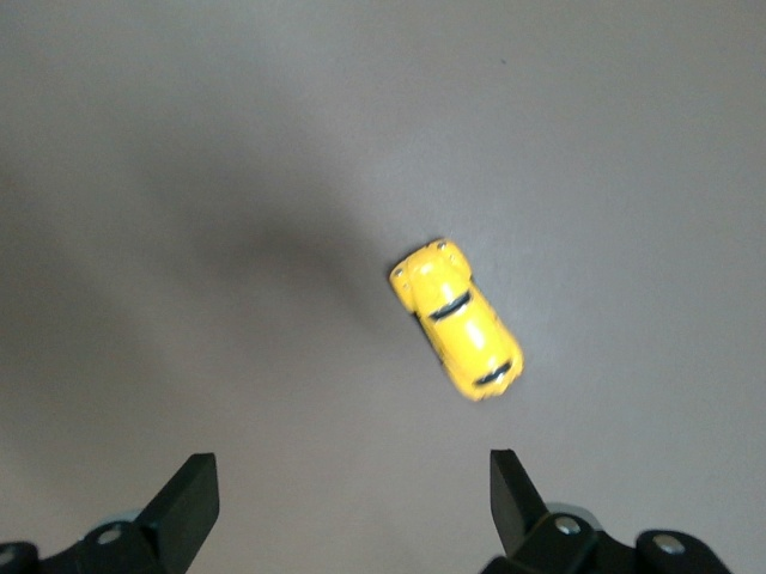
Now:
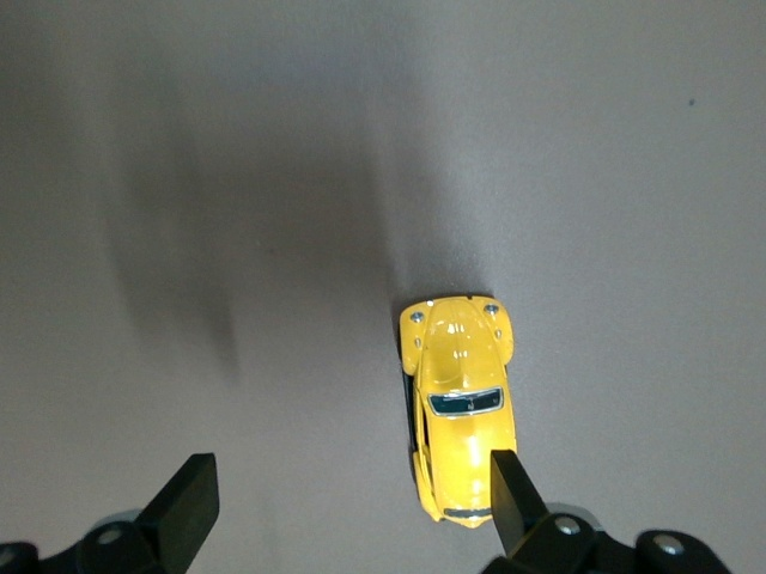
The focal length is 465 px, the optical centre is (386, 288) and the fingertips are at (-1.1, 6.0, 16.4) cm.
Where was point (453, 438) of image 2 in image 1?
[453, 329]
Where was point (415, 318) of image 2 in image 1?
[398, 273]
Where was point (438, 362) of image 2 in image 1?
[423, 292]
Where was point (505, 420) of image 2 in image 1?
[480, 304]
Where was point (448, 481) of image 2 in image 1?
[465, 359]
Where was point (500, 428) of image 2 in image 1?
[483, 311]
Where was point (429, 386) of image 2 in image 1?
[424, 310]
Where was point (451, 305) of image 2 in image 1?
[417, 255]
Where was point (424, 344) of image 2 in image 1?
[410, 286]
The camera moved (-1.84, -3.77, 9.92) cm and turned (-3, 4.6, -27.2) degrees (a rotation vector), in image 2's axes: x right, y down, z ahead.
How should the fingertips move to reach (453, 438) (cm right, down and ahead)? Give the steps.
Match in image 1: (453, 329)
Lens distortion: small
Corrected for the turn = (453, 329) rotated by (3, -4.6, 27.2) degrees = (396, 322)
Parallax in y = 322 - 438 = -116 px
Pixels from centre = 322 - 288 = 34 px
Depth = (focal length * move down - pixels from centre * move ahead) / parallax = (465 * (-3.77) - 34 * 9.92) / (-116) = (-1753.05 - 337.28) / (-116) = -2090.33 / (-116) = 18.0 cm
Right of the camera = (x - centre x) * depth / focal length = (453 - 386) * 18.0 / 465 = 2.6 cm
Down from the camera = (y - centre y) * depth / focal length = (438 - 288) * 18.0 / 465 = 5.8 cm
From the fingertips = (right, down, depth) - fingertips = (2.6, 5.8, 18.0) - (-1.1, 6.0, 16.4) = (3.7, -0.2, 1.6) cm
Would the fingertips close on that exact spot? no
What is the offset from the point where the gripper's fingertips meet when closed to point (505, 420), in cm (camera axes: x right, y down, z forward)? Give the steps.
Match in image 1: (480, 304)
Lens distortion: small
Corrected for the turn = (480, 304) rotated by (3, -4.6, 27.2) degrees = (431, 312)
Parallax in y = 312 - 420 = -108 px
Pixels from centre = 312 - 288 = 24 px
Depth = (focal length * move down - pixels from centre * move ahead) / parallax = (465 * (-3.77) - 24 * 9.92) / (-108) = (-1753.05 - 238.08) / (-108) = -1991.13 / (-108) = 18.4 cm
Right of the camera = (x - centre x) * depth / focal length = (505 - 386) * 18.4 / 465 = 4.7 cm
Down from the camera = (y - centre y) * depth / focal length = (420 - 288) * 18.4 / 465 = 5.2 cm
From the fingertips = (right, down, depth) - fingertips = (4.7, 5.2, 18.4) - (-1.1, 6.0, 16.4) = (5.8, -0.8, 2.0) cm
Would the fingertips close on that exact spot? no
